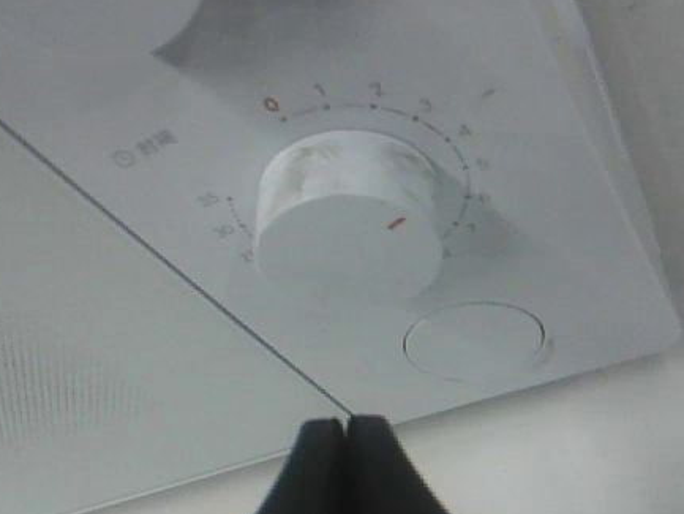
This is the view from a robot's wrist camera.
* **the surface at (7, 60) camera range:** 13.5 cm
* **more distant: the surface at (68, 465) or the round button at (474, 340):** The surface at (68, 465)
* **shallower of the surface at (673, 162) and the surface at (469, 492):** The surface at (469, 492)
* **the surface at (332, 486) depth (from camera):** 9.5 cm
